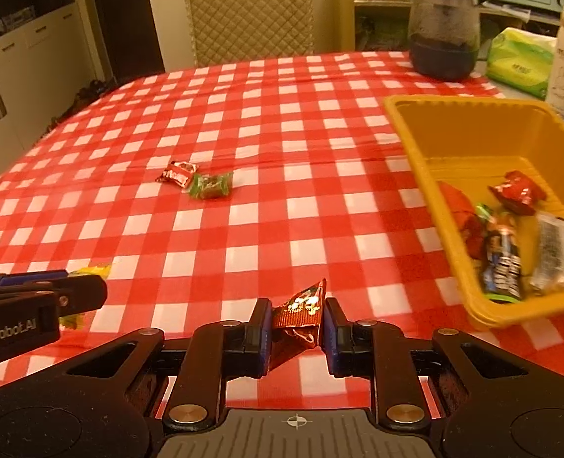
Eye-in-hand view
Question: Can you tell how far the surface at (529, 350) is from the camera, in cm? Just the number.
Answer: 21.1

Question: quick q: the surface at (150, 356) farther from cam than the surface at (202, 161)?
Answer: No.

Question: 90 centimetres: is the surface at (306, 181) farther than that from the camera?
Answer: No.

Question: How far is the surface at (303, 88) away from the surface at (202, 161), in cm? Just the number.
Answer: 22.4

